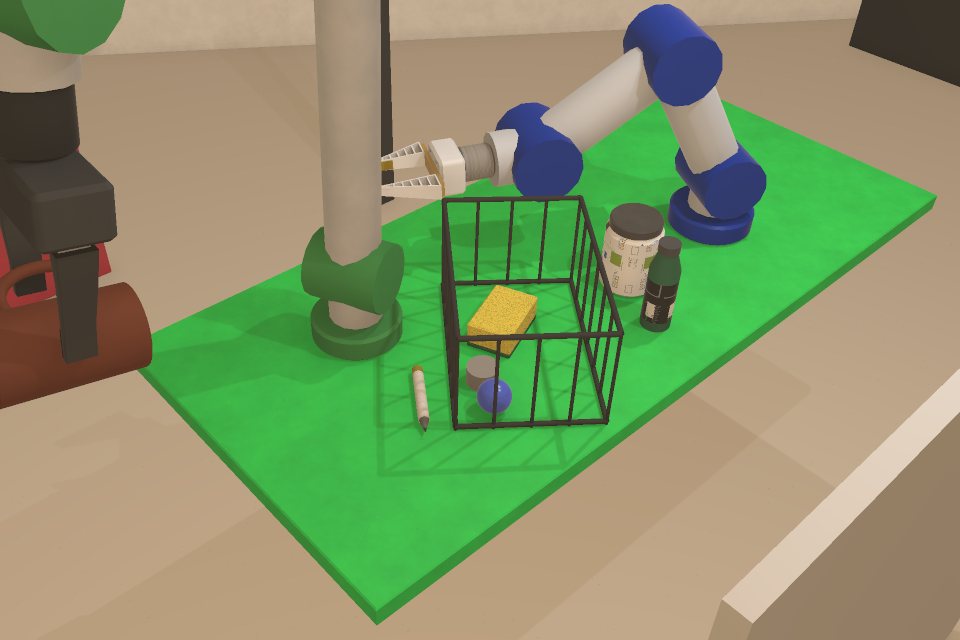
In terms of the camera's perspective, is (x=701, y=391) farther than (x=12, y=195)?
Yes

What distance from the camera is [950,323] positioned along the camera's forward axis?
2.812m

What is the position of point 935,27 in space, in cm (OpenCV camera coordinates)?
(190.0, -122.0, 398.4)

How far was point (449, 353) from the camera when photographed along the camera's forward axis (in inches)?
47.70

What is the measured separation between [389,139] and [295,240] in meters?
0.441

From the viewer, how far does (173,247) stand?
2971 millimetres

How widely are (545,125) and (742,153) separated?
0.314m

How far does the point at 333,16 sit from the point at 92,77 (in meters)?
3.216

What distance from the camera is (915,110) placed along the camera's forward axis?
3842mm

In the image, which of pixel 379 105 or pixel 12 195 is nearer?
pixel 12 195

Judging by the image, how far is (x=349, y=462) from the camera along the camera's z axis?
3.675 feet

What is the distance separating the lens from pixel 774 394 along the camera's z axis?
255.7 centimetres

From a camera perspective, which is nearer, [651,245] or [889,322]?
[651,245]

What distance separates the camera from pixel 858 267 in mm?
3011

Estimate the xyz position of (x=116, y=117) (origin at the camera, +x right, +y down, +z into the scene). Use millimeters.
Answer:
(-1363, -759, 3582)

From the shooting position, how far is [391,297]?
1.242m

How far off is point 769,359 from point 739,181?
135.1 centimetres
